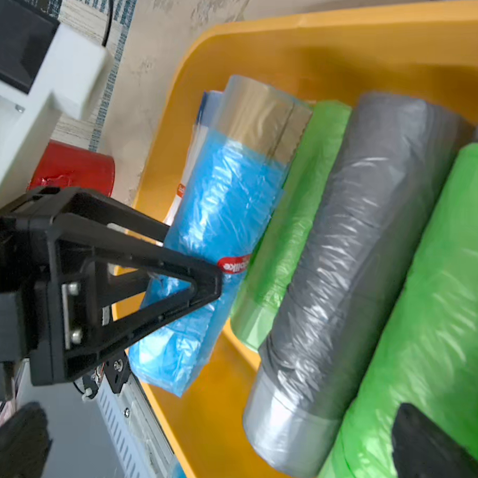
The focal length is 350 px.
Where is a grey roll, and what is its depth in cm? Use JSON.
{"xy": [405, 138], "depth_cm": 13.0}
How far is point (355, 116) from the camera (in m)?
0.150
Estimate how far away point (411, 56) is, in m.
0.170
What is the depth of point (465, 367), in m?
0.106
